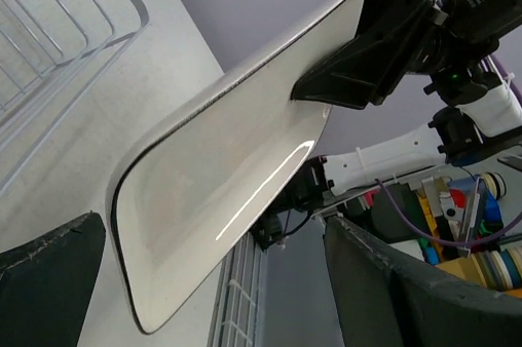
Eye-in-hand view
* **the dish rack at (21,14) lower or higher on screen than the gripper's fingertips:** Higher
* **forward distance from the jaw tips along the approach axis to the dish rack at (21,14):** 29.4cm
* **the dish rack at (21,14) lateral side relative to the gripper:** Left
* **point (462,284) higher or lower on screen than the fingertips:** Lower
